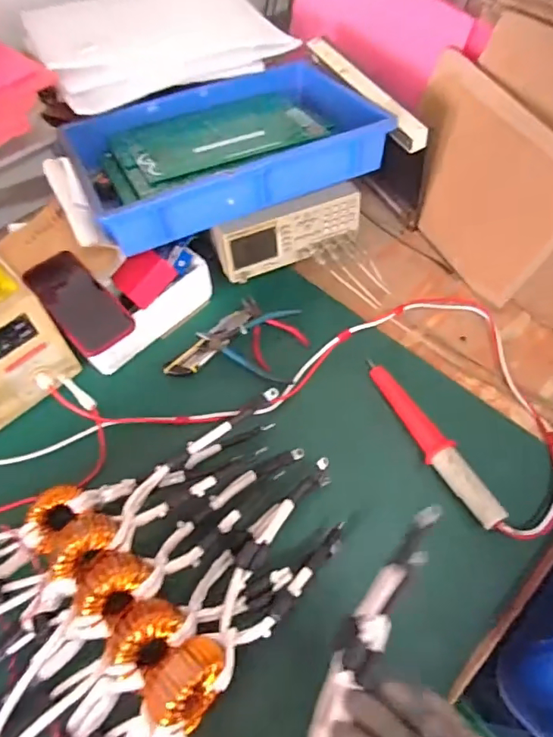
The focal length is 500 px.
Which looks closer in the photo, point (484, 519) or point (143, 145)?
point (484, 519)

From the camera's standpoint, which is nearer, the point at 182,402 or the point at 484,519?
the point at 484,519

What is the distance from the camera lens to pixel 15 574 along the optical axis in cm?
53.4

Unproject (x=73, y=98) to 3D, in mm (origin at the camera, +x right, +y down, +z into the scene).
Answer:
(-289, -385, 709)

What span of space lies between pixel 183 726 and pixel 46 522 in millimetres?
252

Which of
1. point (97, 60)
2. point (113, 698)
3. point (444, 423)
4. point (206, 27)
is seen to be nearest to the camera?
point (113, 698)

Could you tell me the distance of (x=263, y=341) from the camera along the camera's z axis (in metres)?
0.725

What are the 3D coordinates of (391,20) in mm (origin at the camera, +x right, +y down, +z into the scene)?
(189, -574, 821)

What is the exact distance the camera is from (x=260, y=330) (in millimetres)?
726

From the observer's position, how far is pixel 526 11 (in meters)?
0.648

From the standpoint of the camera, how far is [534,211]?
26.51 inches

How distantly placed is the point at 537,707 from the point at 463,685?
0.130 metres

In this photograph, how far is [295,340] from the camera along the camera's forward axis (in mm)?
724

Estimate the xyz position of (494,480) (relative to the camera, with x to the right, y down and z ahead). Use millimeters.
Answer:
(266, 138, 608)

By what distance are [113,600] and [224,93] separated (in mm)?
751

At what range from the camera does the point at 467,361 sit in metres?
0.711

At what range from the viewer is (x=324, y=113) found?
2.644ft

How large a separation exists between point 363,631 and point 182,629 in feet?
0.647

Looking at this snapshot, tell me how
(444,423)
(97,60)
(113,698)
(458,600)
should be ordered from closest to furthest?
(113,698)
(458,600)
(444,423)
(97,60)

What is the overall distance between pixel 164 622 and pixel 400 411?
0.375 meters

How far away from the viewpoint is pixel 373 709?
1.050ft

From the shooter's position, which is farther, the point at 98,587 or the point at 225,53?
the point at 225,53

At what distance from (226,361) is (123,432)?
169mm
